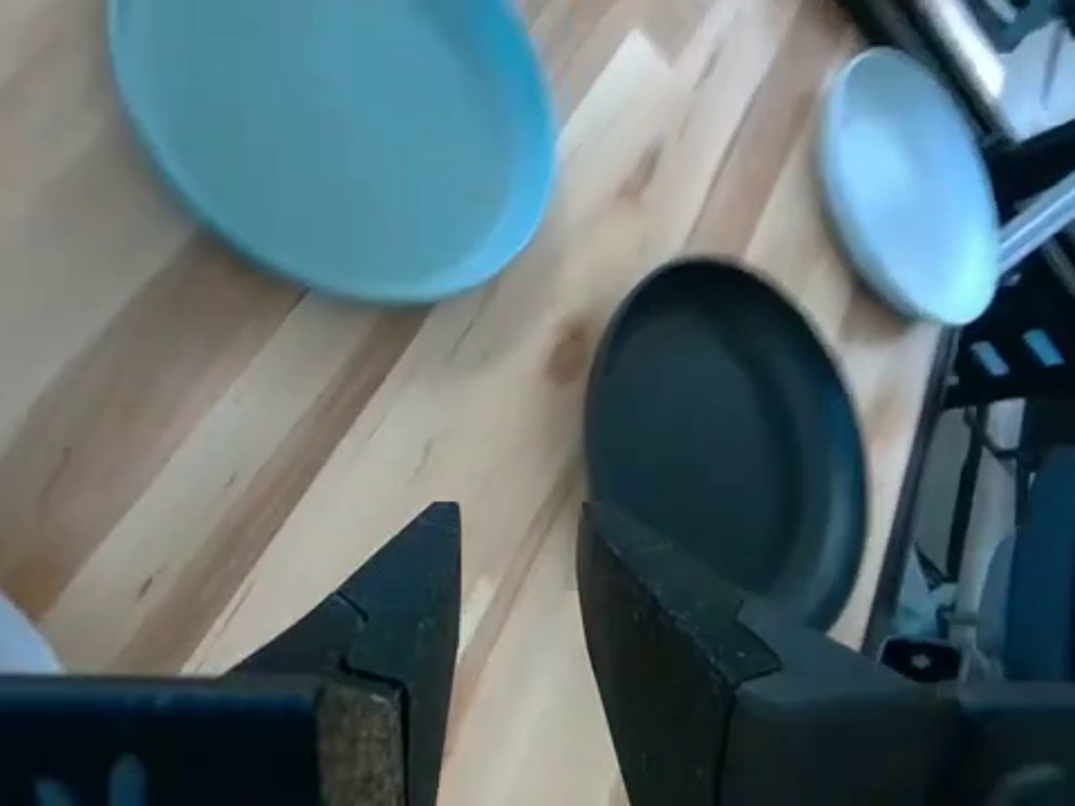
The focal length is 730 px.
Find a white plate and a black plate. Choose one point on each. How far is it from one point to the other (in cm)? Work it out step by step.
White plate: at (901, 166), depth ≈ 53.6 cm
Black plate: at (722, 433), depth ≈ 37.6 cm
Gap in the image plane ≈ 27.3 cm
Depth gap = 53.6 − 37.6 = 16.0 cm
Distance = √(gap in the image plane² + depth gap²) = √(27.3² + 16.0²) = 31.6 cm
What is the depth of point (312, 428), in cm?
26.8
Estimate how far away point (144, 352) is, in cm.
24.3
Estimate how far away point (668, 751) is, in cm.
7.3
